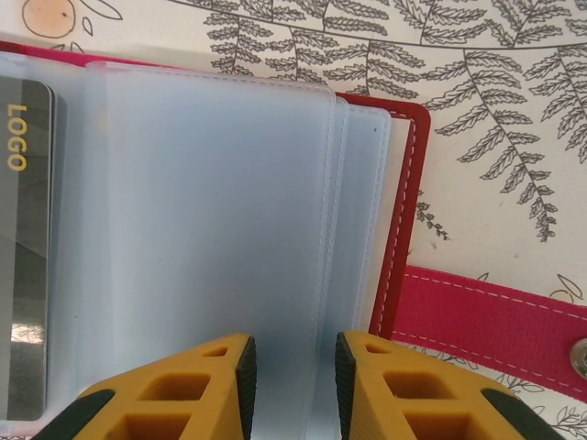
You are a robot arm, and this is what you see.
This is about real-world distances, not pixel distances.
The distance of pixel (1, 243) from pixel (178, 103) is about 6 centimetres.
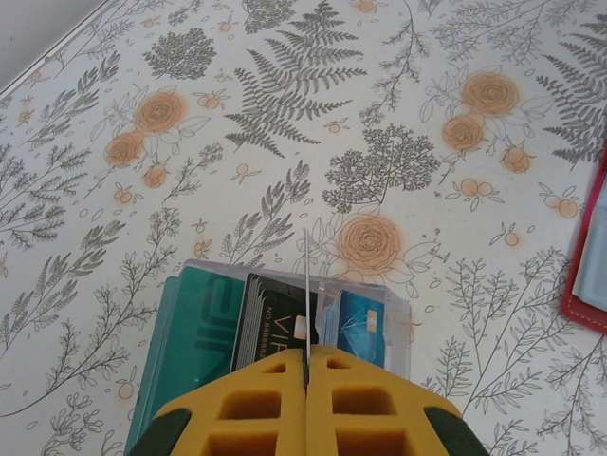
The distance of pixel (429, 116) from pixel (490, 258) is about 11 centimetres.
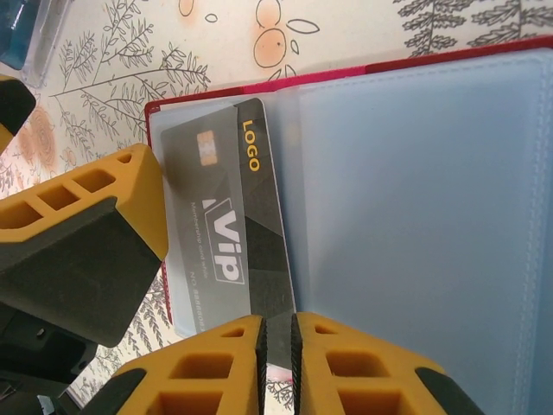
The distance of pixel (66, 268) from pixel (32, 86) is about 20 centimetres.
